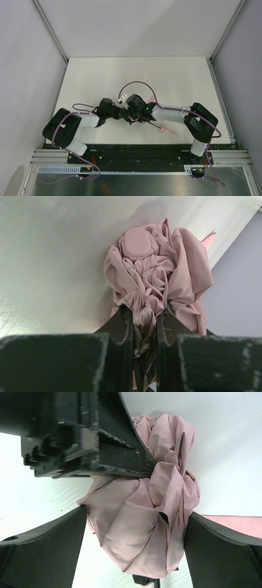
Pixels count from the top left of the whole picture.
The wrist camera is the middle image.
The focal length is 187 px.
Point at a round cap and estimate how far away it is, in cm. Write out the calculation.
Location: (137, 243)
Endpoints: (121, 245), (150, 240)
Span in pixels = √((150 − 121)² + (245 − 240)²) = 29 px
Physical span ≈ 1.7 cm
Depth = focal length × physical span / span in pixels = 187 × 1.7 / 29 = 11.0 cm
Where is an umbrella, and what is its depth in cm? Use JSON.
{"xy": [157, 272], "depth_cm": 10.7}
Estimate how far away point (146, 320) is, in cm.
9.4
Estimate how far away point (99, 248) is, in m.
0.107
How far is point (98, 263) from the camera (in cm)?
11.7
